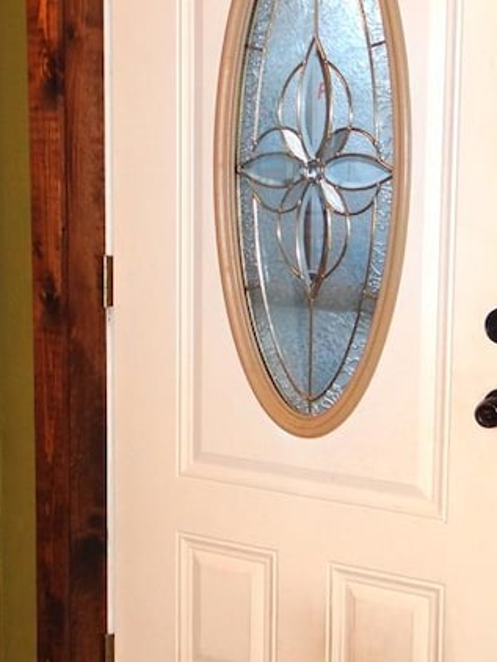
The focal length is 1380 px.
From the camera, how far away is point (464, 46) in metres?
2.29

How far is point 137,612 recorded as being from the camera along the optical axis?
2817 mm

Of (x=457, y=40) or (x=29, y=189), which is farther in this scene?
(x=29, y=189)

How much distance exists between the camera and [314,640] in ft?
8.45

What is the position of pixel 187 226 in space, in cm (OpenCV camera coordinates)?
(-12, -20, 263)

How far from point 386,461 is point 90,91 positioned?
0.92 metres

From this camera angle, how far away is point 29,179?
2.72m

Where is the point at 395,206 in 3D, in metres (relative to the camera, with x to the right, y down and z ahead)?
(0.25, -0.21, 2.39)

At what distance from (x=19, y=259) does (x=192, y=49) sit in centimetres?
55

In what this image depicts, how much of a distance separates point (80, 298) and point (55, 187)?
0.23 meters

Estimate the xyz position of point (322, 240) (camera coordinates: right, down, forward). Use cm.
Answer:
(13, -16, 248)

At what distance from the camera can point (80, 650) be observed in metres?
2.80

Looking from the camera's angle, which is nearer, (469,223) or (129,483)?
(469,223)

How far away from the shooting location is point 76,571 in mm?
2766

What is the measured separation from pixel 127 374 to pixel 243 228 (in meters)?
0.41

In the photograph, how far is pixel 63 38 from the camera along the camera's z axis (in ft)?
8.63

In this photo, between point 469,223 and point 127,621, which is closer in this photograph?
point 469,223

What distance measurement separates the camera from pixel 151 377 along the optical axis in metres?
2.72

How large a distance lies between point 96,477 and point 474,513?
82 centimetres

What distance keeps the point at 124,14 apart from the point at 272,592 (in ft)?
3.76

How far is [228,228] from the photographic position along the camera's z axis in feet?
8.43
